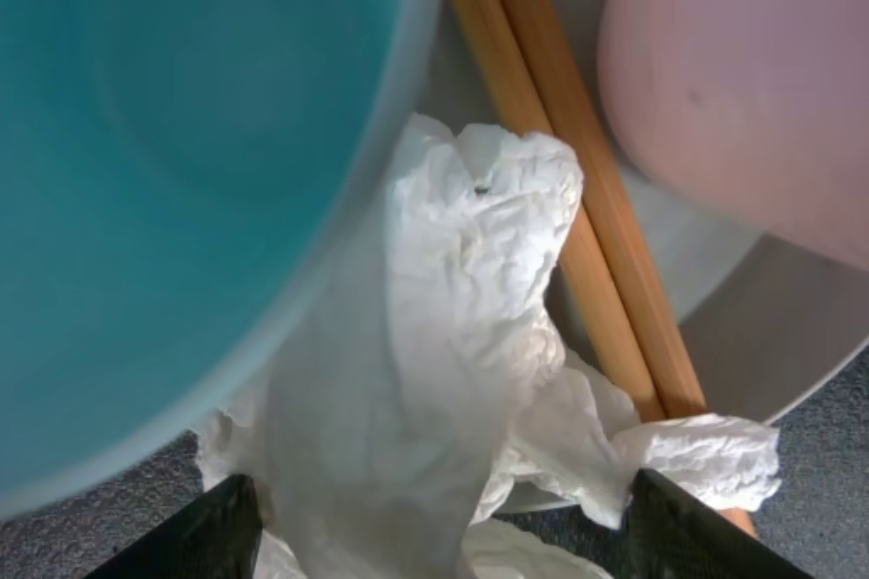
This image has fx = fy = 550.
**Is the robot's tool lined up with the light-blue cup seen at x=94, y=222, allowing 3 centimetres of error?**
Nope

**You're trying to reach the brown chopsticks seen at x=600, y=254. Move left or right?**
right

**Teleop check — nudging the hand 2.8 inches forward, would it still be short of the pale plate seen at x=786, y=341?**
Nope

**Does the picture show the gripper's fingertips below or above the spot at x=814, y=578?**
Above

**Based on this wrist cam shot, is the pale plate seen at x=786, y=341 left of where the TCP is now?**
Nope

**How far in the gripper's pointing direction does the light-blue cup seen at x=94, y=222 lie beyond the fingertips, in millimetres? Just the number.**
37

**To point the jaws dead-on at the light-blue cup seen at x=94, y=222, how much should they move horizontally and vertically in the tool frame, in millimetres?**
left by 71, up by 38

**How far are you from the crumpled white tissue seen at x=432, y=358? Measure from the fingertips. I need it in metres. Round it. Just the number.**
0.03

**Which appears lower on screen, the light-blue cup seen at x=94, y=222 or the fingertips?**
The fingertips

